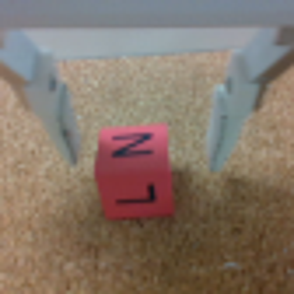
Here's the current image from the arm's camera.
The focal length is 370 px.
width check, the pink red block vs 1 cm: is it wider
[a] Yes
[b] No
[a] Yes
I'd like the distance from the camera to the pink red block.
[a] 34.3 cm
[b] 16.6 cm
[b] 16.6 cm
